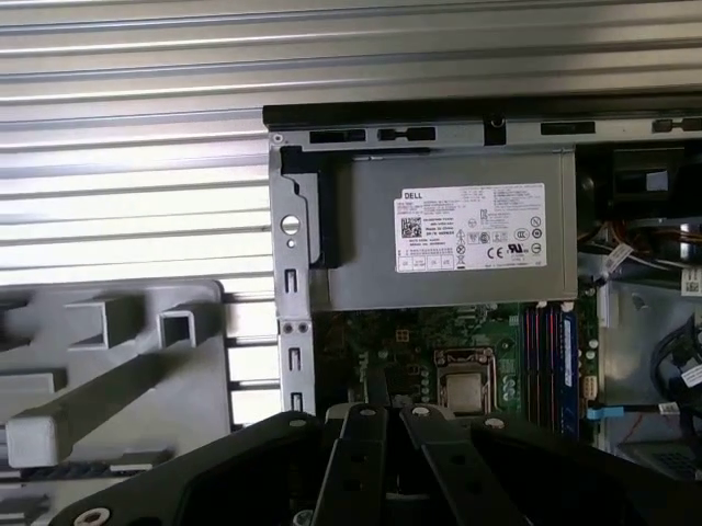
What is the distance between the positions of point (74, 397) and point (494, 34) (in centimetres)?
41.6

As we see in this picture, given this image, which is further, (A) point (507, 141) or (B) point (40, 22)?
(B) point (40, 22)

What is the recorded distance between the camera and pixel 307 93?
36.7 cm

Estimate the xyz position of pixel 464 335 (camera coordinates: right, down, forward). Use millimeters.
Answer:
(96, 58, 370)

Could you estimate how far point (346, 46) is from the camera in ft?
1.19

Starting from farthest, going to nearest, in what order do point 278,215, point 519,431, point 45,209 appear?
point 45,209, point 278,215, point 519,431

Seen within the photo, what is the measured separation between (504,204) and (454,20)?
225 mm

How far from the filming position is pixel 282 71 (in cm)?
36.6

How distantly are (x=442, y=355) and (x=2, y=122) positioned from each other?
1.406 ft

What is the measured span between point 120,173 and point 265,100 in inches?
5.58

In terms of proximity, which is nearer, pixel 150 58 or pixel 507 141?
pixel 507 141

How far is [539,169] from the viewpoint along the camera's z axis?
22.1 cm

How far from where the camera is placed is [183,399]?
0.38 metres

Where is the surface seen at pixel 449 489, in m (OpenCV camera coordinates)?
(0.019, 0.043, 0.083)

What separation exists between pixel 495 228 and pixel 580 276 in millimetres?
201

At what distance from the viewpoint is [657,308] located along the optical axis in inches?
15.14

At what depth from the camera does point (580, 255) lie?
375mm

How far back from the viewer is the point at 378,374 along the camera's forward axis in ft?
0.53

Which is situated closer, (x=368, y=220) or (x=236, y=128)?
(x=368, y=220)

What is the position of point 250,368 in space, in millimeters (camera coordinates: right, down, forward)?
(-89, 89, 383)

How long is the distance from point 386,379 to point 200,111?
309mm

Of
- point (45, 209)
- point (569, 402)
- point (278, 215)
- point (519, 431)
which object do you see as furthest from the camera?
point (45, 209)

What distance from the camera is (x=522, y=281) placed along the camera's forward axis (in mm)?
224
